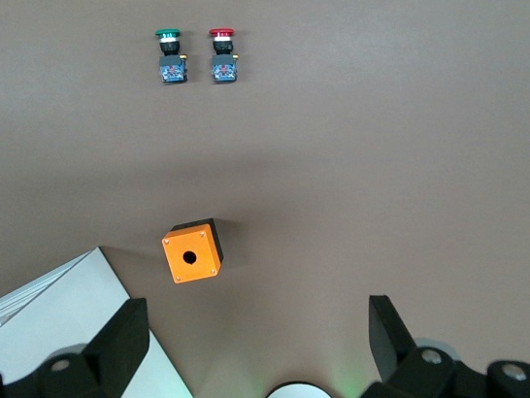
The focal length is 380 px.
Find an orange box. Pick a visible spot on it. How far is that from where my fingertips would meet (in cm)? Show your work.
Where the fingertips would meet: pixel (259, 303), depth: about 16.4 cm
Orange box: pixel (191, 247), depth: about 59.7 cm
Forward = object depth - fingertip depth = 59.7 - 16.4 = 43.3 cm
Right of the fingertips: about -13.6 cm
Down from the fingertips: about 6.8 cm
Straight-line distance = sqrt(forward^2 + right^2 + down^2) = sqrt(43.3^2 + (-13.6)^2 + 6.8^2) = 45.9 cm
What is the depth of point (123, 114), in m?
0.620
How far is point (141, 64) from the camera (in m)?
0.604
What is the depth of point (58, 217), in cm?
65.7
